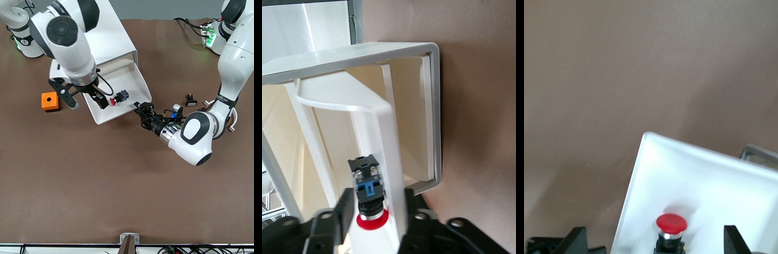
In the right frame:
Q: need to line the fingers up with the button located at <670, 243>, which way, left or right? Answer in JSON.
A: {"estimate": "right"}
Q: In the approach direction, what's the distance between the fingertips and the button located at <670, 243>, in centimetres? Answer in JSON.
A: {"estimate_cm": 10.5}
